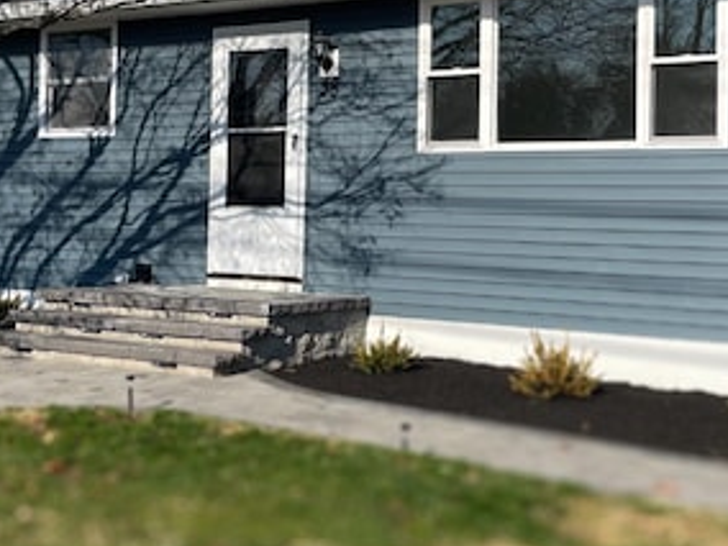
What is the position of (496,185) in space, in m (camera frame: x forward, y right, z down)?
(8.73, 1.04, -0.69)

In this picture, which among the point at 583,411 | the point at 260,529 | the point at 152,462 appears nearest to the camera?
the point at 260,529

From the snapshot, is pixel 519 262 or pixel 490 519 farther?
pixel 519 262

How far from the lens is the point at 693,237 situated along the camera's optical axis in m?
7.91

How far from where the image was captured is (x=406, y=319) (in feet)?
30.1

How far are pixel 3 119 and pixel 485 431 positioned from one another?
7195 millimetres

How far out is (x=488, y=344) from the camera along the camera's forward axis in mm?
8757

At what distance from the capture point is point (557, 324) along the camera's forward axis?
8468mm

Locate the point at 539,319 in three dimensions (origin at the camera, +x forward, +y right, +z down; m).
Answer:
(8.56, 1.34, 0.34)

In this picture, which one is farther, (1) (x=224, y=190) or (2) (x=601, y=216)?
(1) (x=224, y=190)

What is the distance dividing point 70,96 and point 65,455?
616 centimetres

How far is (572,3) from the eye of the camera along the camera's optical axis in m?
8.35

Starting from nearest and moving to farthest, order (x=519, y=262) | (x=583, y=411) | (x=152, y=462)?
(x=152, y=462)
(x=583, y=411)
(x=519, y=262)

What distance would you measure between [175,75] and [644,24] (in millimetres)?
4521

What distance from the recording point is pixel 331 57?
9.48 m

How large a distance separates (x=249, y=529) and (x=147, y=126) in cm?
659

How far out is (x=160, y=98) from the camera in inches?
413

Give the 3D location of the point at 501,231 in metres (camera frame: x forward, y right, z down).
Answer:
(8.72, 1.08, -0.33)

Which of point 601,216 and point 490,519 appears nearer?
point 490,519

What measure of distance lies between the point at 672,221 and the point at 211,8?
15.1ft

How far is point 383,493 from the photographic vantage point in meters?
5.11

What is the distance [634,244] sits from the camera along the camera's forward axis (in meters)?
8.17

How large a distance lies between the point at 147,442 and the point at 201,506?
46.0 inches
